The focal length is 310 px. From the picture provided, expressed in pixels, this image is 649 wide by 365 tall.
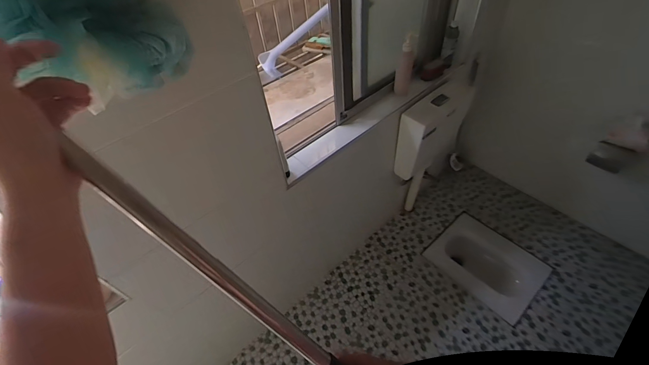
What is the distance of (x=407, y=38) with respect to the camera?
1159 mm

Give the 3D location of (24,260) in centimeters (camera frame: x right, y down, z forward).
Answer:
(-20.3, 5.3, 21.0)

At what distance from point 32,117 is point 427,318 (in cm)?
160.9

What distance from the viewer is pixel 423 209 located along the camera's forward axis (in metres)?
1.909

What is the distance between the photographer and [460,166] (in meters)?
2.013

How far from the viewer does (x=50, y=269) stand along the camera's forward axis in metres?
0.222

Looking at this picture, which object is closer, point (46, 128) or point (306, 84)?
point (46, 128)

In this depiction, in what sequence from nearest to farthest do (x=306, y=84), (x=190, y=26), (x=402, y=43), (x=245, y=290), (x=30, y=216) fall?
(x=30, y=216), (x=245, y=290), (x=190, y=26), (x=402, y=43), (x=306, y=84)

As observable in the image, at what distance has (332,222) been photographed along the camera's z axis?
1762 mm

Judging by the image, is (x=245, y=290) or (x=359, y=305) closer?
(x=245, y=290)

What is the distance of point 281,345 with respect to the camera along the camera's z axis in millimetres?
1452

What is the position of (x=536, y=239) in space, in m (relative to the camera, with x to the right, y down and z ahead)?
(1.188, 0.321, 1.740)

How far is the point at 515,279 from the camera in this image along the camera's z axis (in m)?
1.703

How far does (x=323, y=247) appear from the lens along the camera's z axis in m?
1.708

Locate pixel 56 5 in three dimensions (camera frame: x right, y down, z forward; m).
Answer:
(-0.290, -0.192, 0.336)

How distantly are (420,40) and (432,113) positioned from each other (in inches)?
11.92

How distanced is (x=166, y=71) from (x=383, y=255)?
57.86 inches

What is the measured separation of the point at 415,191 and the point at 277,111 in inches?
36.09

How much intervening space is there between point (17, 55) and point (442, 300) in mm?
1683

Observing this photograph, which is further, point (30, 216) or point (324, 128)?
point (324, 128)

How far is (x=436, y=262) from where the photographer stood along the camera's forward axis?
1.686 m

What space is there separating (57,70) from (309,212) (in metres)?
1.432

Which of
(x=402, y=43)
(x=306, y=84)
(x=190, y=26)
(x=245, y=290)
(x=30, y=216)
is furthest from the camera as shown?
(x=306, y=84)
